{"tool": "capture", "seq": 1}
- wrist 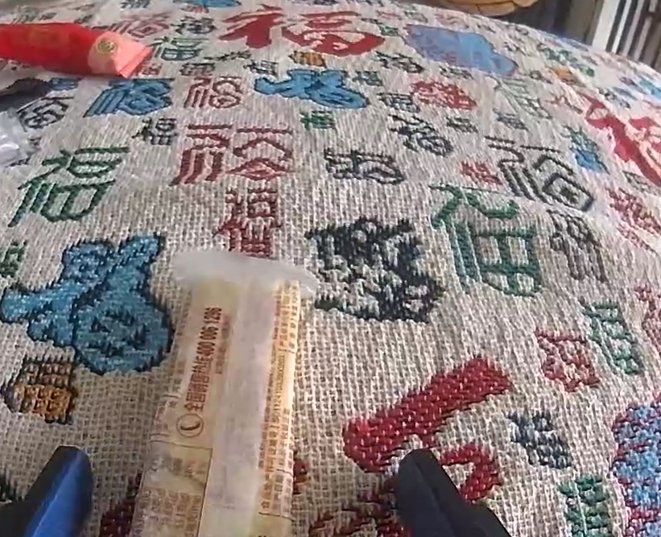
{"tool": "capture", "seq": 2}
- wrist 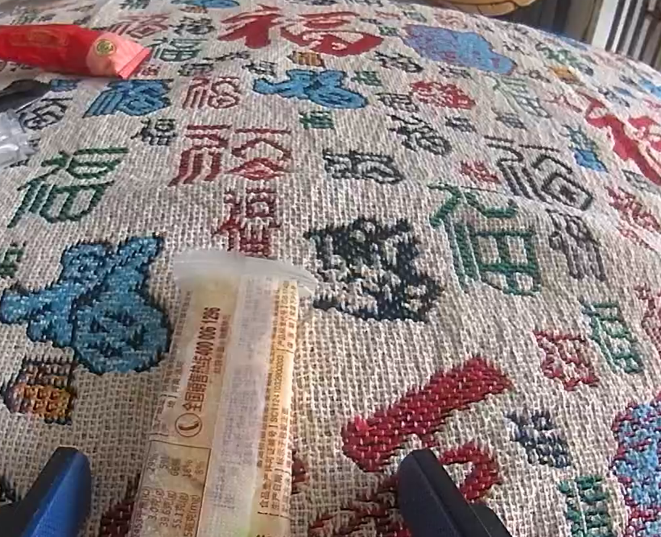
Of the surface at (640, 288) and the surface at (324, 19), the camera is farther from the surface at (324, 19).
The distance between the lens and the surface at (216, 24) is 33 cm.
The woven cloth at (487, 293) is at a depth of 17 cm.
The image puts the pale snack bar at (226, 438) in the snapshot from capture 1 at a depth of 10 cm.
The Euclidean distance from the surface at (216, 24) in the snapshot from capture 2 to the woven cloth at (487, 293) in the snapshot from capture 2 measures 29 cm.
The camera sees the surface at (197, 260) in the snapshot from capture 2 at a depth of 16 cm.
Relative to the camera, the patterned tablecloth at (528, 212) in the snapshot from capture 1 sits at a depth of 19 cm.
